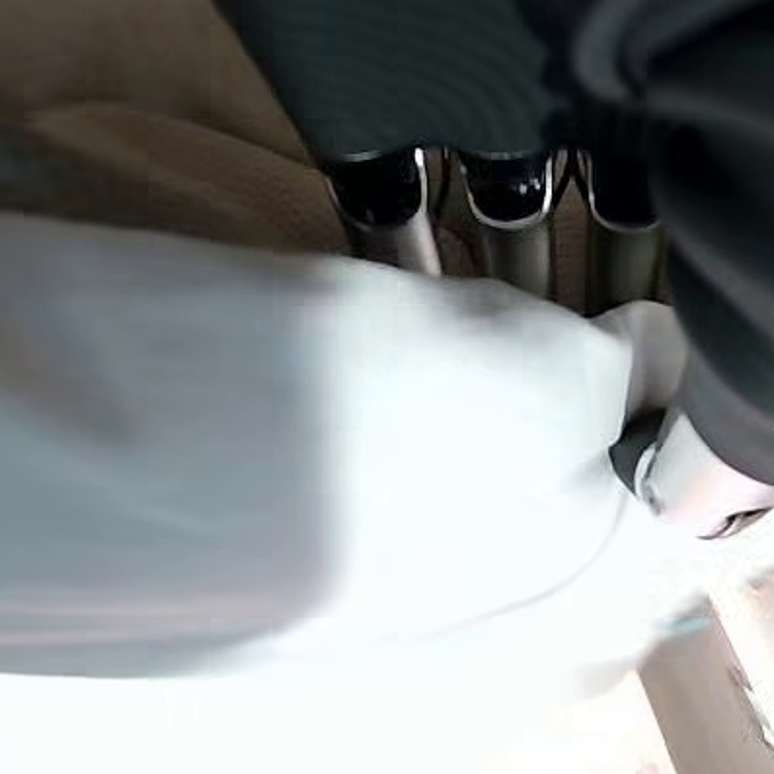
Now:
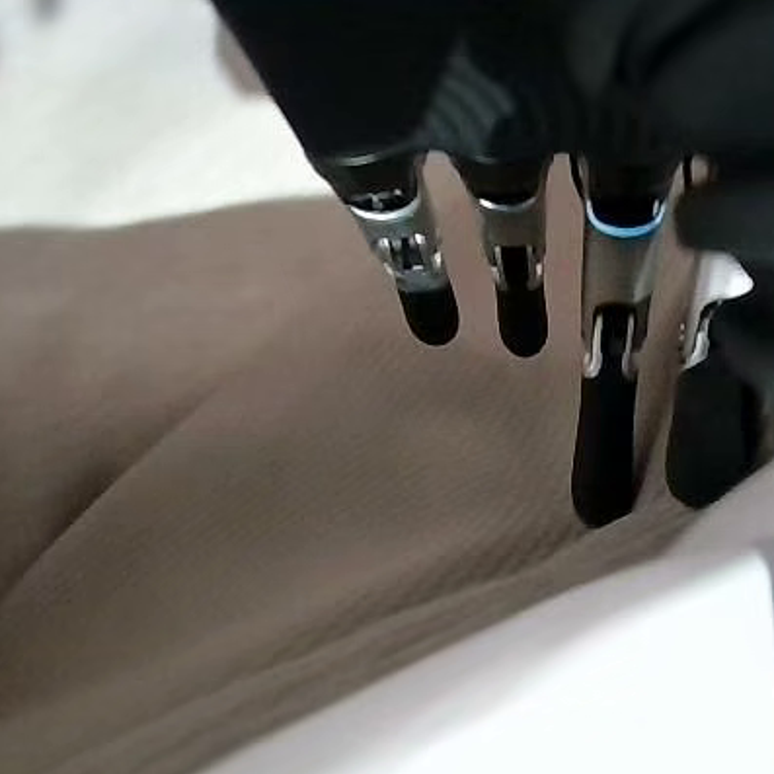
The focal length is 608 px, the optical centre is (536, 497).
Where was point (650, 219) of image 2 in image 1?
on the gripper
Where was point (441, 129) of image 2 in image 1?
on the gripper
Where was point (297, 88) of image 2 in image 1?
on the gripper
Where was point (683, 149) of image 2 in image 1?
on the gripper
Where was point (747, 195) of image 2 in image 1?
on the gripper
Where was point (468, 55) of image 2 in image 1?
on the gripper
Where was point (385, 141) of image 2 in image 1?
on the gripper
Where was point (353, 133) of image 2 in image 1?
on the gripper
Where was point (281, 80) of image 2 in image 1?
on the gripper
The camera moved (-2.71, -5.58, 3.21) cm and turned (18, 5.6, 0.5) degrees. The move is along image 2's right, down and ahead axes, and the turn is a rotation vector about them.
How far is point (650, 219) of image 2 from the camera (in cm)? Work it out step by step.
Match in image 1: it moves with the camera, so can't triangulate
Estimated depth ≈ 11.9 cm
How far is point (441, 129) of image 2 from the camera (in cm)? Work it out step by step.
Match in image 1: it moves with the camera, so can't triangulate
Estimated depth ≈ 7.9 cm
